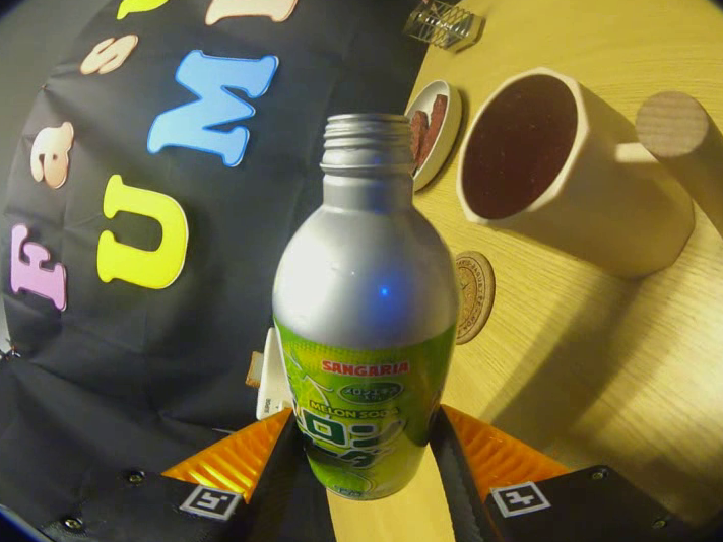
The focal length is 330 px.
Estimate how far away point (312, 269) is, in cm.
8.8
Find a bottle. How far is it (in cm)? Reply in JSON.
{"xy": [366, 310], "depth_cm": 8.4}
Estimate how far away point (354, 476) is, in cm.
11.9
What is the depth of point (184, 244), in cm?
74.8
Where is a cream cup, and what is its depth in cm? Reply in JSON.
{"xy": [572, 173], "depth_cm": 8.4}
